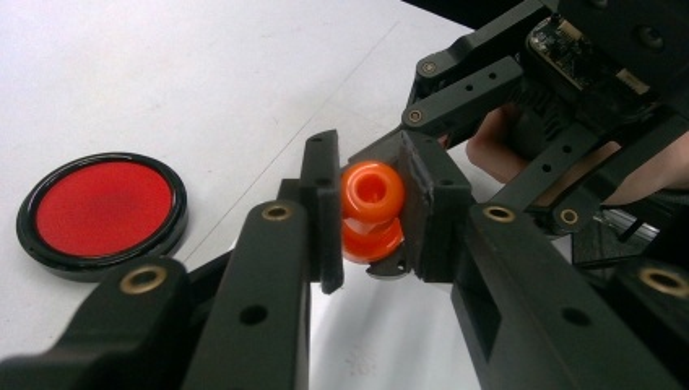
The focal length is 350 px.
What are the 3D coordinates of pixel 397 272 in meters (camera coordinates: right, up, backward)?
(0.016, -0.024, -0.109)

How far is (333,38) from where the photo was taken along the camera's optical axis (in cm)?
33.7

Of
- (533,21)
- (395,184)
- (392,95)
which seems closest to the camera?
(395,184)

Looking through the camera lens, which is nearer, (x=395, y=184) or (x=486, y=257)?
(x=486, y=257)

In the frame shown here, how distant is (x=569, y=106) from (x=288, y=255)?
0.121 m

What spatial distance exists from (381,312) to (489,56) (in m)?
0.127

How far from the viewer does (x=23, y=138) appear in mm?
192

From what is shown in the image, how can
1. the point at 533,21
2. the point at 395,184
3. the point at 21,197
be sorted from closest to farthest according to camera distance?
1. the point at 395,184
2. the point at 533,21
3. the point at 21,197

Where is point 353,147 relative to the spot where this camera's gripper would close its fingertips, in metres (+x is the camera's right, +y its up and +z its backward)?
(0.001, 0.029, -0.140)

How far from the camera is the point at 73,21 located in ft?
0.865

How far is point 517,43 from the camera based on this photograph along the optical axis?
141 millimetres

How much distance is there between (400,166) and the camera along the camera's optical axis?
0.353ft

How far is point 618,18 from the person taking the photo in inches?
4.02

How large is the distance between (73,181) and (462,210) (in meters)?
0.181

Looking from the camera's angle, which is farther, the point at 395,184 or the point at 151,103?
the point at 151,103

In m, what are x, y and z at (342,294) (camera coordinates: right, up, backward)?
(-0.001, -0.050, -0.178)

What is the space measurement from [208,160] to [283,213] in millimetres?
152

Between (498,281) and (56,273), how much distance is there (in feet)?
0.569

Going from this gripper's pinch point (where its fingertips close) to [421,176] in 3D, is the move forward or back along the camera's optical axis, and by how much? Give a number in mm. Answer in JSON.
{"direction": "back", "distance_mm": 18}

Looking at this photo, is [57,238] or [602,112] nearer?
[602,112]

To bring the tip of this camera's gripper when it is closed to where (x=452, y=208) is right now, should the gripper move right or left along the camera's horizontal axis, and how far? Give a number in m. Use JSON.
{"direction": "right", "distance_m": 0.020}

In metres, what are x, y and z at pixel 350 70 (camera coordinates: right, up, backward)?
(0.005, 0.109, -0.307)

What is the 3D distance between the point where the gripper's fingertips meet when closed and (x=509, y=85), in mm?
73

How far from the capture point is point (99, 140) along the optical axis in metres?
0.203

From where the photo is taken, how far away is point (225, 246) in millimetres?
180

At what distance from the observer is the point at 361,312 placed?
0.174m

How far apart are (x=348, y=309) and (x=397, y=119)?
6.38 inches
